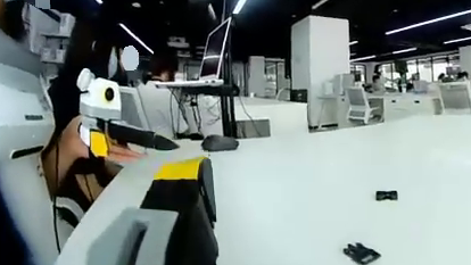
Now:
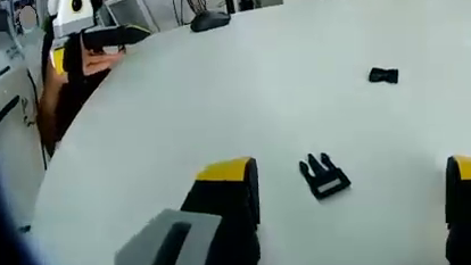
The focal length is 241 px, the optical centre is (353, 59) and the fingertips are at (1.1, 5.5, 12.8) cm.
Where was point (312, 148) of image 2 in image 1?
[347, 241]
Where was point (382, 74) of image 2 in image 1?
[385, 194]
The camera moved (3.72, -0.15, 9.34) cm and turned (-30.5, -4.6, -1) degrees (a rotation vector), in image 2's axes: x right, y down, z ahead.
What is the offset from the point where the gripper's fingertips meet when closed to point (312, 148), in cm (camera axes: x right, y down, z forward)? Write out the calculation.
In image 1: (347, 241)
Lens distortion: too large to triangulate
Depth: about 15.1 cm
Right of the camera: about -2.7 cm
Down from the camera: about 5.9 cm
From the fingertips = (right, down, depth) - fingertips = (-2.7, 5.9, 15.1) - (1.1, 5.5, 12.8) = (-3.8, 0.4, 2.3) cm
Is that point where the fingertips would close? no
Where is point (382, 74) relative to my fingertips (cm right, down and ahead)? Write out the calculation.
In image 1: (385, 194)
Lens distortion: too large to triangulate
Depth: about 23.3 cm
Right of the camera = (x - centre x) * depth / focal length = (382 - 353) * 23.3 / 241 = 2.8 cm
Down from the camera = (y - centre y) * depth / focal length = (74 - 59) * 23.3 / 241 = 1.5 cm
From the fingertips = (right, down, depth) - fingertips = (2.8, 1.5, 23.3) - (1.1, 5.5, 12.8) = (1.7, -4.0, 10.5) cm
Is that point where the fingertips would close? no
